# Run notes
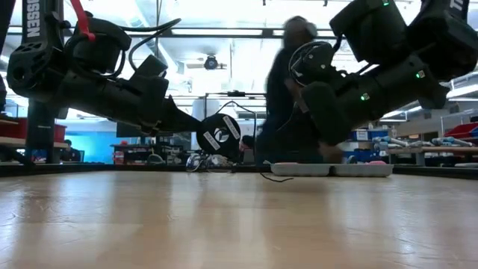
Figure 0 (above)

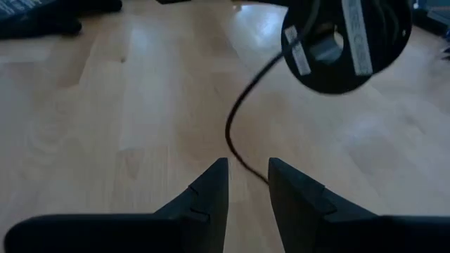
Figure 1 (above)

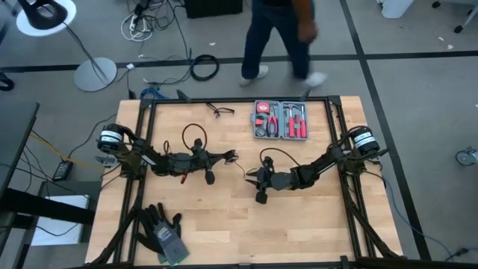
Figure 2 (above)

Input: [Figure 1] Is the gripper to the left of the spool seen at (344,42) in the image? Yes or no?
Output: Yes
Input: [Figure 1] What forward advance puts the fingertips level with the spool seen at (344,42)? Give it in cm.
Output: Approx. 4.5 cm
